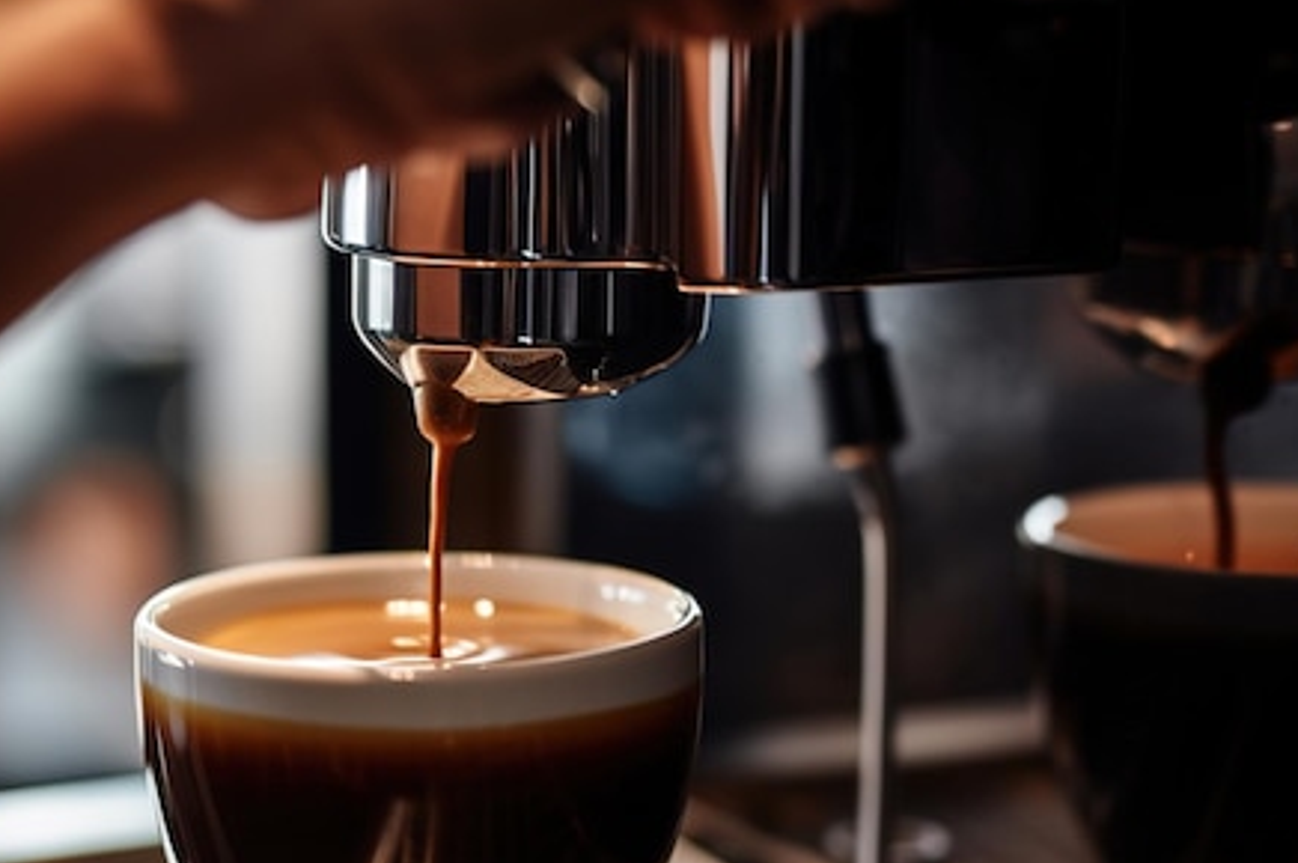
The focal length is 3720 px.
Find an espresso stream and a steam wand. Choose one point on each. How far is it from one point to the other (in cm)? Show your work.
Espresso stream: at (445, 444), depth ≈ 52.7 cm
Steam wand: at (876, 522), depth ≈ 62.6 cm
Offset across the image ≈ 7.3 cm
Depth offset = 62.6 − 52.7 = 9.9 cm
Straight-line distance = √(offset across the image² + depth offset²) = √(7.3² + 9.9²) = 12.3 cm
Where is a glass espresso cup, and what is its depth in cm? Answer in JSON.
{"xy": [421, 810], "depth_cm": 51.4}
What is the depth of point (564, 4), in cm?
40.9
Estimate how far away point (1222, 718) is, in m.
0.56
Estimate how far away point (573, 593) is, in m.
0.57
